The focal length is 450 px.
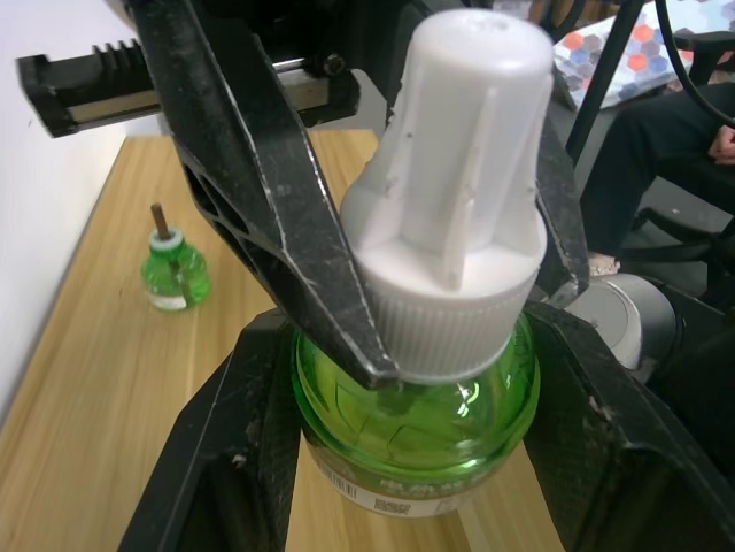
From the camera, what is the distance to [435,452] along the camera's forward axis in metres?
0.070

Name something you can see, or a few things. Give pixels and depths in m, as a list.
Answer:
- liquid bottle (172, 270): 0.300 m

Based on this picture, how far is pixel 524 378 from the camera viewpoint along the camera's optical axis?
0.071 metres

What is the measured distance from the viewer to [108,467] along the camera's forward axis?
0.244 m

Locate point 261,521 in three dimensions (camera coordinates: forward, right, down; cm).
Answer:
(6.3, -1.5, 3.5)

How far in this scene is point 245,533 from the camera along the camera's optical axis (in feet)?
0.209

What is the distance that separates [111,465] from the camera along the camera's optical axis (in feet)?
0.803

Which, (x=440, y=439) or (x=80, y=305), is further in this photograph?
(x=80, y=305)

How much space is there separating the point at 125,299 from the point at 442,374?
32.7 centimetres

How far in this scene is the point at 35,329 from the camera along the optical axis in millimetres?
313

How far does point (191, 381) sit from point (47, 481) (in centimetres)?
8.6

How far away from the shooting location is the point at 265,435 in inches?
2.40

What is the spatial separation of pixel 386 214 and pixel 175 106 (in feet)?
0.108

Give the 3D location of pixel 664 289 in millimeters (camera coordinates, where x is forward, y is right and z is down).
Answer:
(297, 196, 12)

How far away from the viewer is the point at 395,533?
22.7cm

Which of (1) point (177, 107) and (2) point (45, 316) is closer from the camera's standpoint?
(1) point (177, 107)

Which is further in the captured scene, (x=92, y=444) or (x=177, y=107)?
(x=92, y=444)

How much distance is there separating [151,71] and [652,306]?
0.313m
